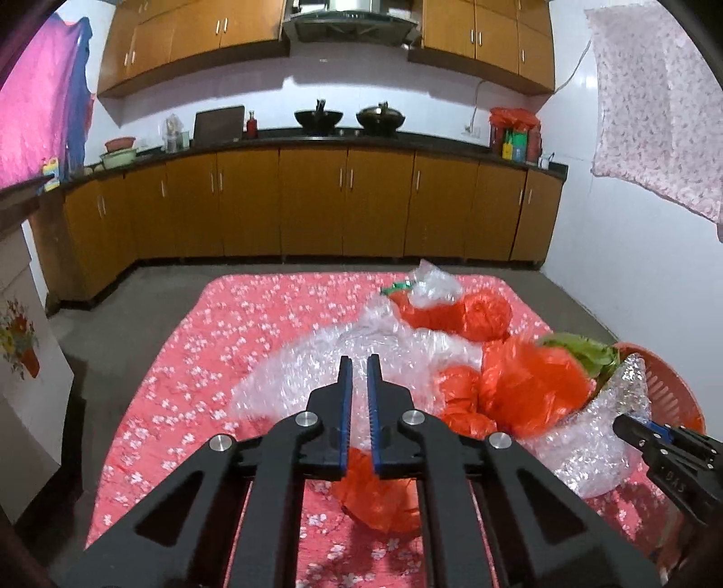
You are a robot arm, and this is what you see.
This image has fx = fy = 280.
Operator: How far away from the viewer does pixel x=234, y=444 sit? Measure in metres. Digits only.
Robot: 0.064
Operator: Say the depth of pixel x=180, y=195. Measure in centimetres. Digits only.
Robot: 138.2
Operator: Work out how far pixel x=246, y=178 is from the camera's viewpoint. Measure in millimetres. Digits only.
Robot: 1398
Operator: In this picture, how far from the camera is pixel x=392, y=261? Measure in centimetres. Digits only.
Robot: 178.4
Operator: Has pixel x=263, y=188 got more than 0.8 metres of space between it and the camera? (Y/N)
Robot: Y
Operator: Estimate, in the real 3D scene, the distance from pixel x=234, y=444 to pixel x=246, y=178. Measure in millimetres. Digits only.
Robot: 1626
